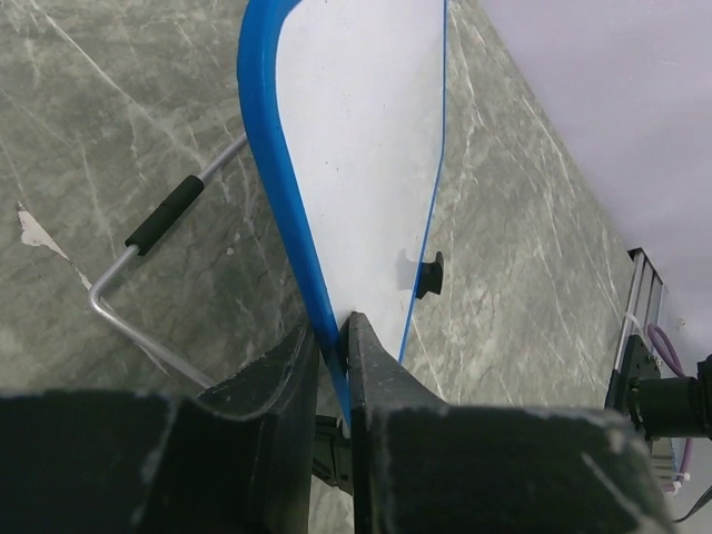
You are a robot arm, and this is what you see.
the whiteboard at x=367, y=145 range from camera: 16.3 centimeters
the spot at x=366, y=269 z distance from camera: 17.3 centimeters
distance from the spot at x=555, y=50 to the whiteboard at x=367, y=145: 56.5 centimeters
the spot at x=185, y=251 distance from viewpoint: 23.1 centimeters
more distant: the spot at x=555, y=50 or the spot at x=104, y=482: the spot at x=555, y=50
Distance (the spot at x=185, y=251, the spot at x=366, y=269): 11.2 centimeters
